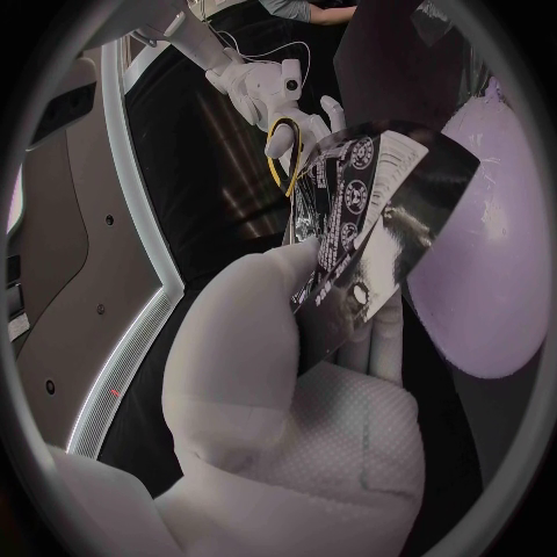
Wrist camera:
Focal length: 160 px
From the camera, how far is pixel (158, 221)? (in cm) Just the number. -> 116.9
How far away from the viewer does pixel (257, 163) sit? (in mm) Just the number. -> 1035
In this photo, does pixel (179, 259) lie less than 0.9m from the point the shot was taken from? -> no
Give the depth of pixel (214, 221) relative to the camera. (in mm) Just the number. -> 1239
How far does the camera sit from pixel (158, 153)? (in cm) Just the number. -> 94.4
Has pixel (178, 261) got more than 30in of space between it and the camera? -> yes
